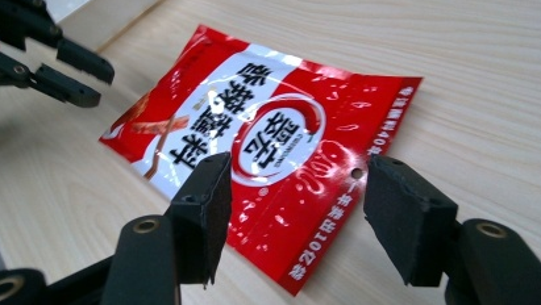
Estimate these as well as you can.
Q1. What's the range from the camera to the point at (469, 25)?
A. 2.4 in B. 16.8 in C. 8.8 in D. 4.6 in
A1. C

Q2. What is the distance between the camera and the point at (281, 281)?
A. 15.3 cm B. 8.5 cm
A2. A

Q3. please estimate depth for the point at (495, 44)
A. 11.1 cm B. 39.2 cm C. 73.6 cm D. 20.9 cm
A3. D

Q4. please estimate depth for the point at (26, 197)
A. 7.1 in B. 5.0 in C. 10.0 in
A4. C

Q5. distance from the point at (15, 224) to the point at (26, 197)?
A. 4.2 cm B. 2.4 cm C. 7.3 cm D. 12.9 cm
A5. B

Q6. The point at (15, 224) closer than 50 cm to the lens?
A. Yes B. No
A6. A

